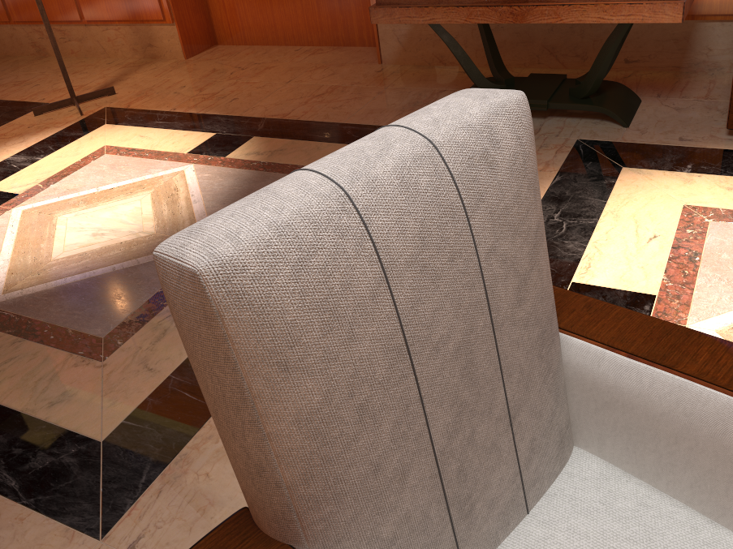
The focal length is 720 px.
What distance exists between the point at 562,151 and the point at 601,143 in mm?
166

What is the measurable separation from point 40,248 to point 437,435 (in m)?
2.40

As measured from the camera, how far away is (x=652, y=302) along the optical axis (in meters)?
2.06

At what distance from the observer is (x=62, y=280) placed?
103 inches

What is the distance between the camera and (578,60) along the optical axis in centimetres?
370

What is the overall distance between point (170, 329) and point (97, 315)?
308 mm

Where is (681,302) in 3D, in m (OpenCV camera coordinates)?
(0.89, 0.08, 2.05)

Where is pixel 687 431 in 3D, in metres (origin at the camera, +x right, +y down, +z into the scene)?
(0.45, 0.22, 1.02)

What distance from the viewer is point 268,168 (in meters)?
3.21

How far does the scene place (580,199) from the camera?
260 cm

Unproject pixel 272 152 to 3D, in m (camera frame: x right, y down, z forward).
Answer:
(-0.44, -0.58, 3.36)

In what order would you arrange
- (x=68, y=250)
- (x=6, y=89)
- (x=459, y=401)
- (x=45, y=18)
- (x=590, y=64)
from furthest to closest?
1. (x=6, y=89)
2. (x=45, y=18)
3. (x=590, y=64)
4. (x=68, y=250)
5. (x=459, y=401)

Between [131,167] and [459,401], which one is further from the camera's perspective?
[131,167]

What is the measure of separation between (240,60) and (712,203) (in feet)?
10.7

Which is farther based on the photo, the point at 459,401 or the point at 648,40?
the point at 648,40

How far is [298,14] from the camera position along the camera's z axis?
15.4 ft

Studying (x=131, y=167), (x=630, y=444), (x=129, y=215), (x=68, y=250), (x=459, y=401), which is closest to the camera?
(x=459, y=401)

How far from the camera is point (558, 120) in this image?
321 centimetres

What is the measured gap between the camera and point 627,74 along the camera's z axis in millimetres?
3572

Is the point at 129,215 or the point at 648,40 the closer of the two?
the point at 129,215

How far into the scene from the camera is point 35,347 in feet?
7.52

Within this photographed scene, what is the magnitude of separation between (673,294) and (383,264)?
5.05 ft

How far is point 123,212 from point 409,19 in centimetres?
146
